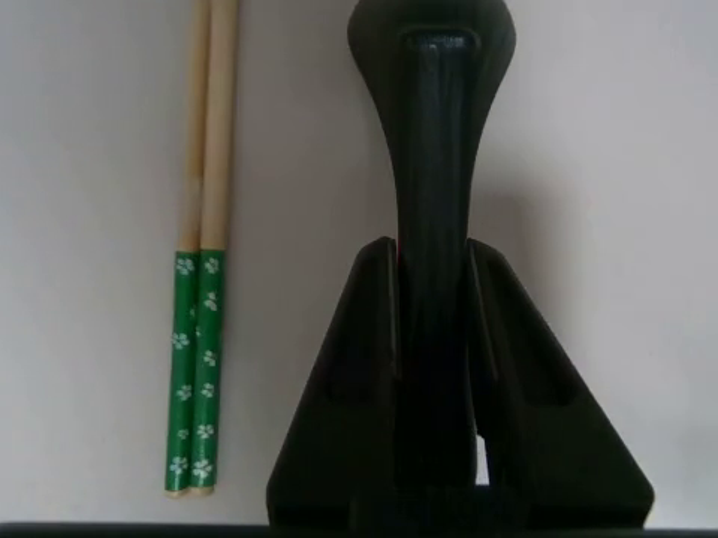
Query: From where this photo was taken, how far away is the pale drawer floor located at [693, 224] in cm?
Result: Roughly 15.4 cm.
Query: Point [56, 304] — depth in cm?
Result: 16.6 cm, roughly.
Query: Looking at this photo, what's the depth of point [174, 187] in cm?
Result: I'd estimate 16.5 cm.
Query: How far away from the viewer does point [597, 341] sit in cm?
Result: It's about 16.2 cm away.
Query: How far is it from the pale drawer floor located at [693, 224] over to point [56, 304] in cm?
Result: ~21.1 cm
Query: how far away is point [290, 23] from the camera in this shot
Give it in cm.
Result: About 16.0 cm.
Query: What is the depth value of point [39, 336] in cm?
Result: Around 16.6 cm.
